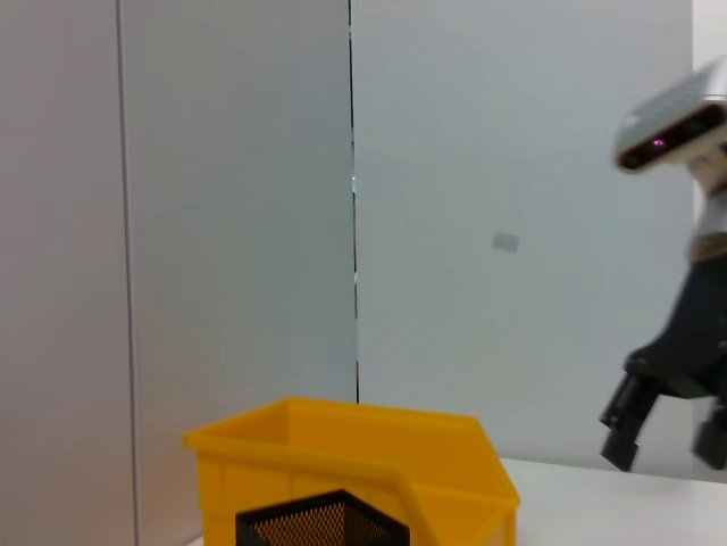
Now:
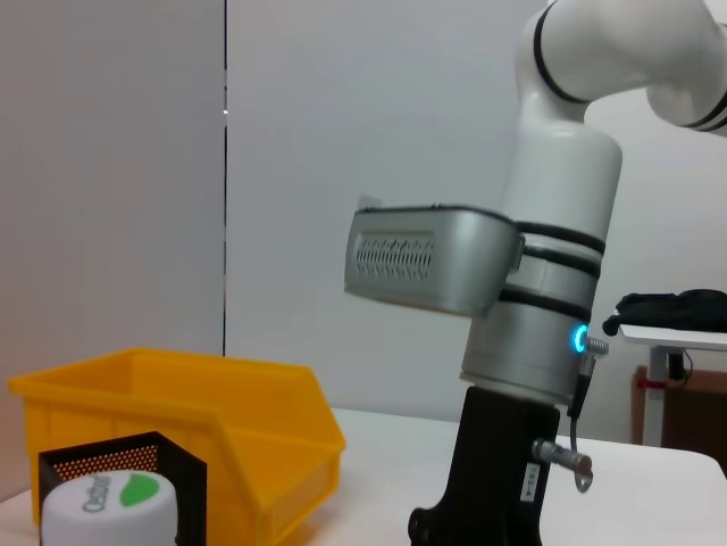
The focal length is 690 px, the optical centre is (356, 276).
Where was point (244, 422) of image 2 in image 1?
[408, 475]
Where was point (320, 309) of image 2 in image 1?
[457, 352]
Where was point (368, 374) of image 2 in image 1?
[512, 420]
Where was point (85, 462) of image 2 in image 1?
[278, 522]
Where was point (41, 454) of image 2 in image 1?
[239, 514]
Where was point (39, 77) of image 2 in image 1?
[195, 136]
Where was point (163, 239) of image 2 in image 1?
[302, 286]
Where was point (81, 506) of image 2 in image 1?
out of view
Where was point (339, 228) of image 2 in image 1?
[474, 267]
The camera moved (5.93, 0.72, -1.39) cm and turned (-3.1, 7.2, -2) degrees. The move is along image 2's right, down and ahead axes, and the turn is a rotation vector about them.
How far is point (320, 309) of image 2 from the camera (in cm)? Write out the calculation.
In image 1: (457, 352)
Lens distortion: small
With the camera's turn undone = (457, 352) rotated by (3.1, -7.2, 2) degrees = (367, 316)
Parallax in x = 367 - 320 = 47 px
Pixels from centre = 367 - 356 = 11 px
Depth = (focal length * move right - pixels from centre * move ahead) / parallax = (690 * 5.93 - 11 * (-1.39)) / 47 = (4091.7 - (-15.29)) / 47 = 4106.99 / 47 = 87.4 cm
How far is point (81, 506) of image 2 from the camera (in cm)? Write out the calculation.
In image 1: out of view, so can't triangulate
Depth ≈ 16.4 cm
